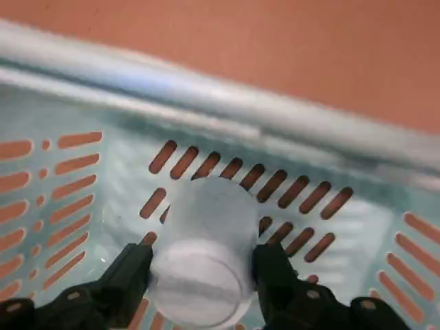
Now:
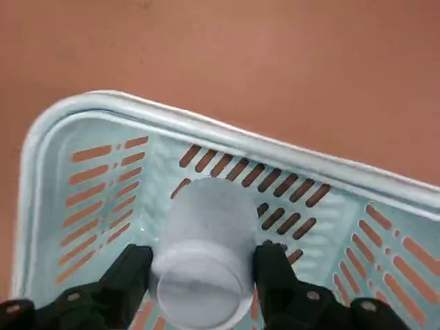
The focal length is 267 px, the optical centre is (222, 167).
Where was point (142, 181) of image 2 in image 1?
[98, 195]
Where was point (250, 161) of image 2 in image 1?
[244, 162]
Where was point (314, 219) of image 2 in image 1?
[332, 235]
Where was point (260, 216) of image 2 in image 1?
[261, 233]
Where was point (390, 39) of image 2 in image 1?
out of view
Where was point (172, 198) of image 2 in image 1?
[142, 216]
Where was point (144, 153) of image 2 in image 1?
[97, 155]
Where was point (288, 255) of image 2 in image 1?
hidden
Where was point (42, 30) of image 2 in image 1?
out of view
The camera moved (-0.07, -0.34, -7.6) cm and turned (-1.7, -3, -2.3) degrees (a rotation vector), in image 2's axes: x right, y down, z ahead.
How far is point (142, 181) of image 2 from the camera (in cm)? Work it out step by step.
In image 1: (98, 195)
Lens distortion: small
Corrected for the turn = (98, 195) rotated by (1.7, 3, 2.3) degrees = (114, 182)
Shift in x = 114 − 142 = -28 px
Pixels from centre = 114 − 222 = -108 px
Depth = (focal length × move right − pixels from centre × move ahead) ÷ shift = (267 × (-0.07) − (-108) × (-7.6)) ÷ (-28) = (-18.69 − 820.8) ÷ (-28) = -839.49 ÷ (-28) = 30.0 cm
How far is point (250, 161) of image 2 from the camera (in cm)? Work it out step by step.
In image 1: (244, 162)
Lens distortion: small
Corrected for the turn = (244, 162) rotated by (1.7, 3, 2.3) degrees = (259, 155)
Shift in x = 259 − 250 = 9 px, too small to triangulate
Depth ≈ 28.8 cm
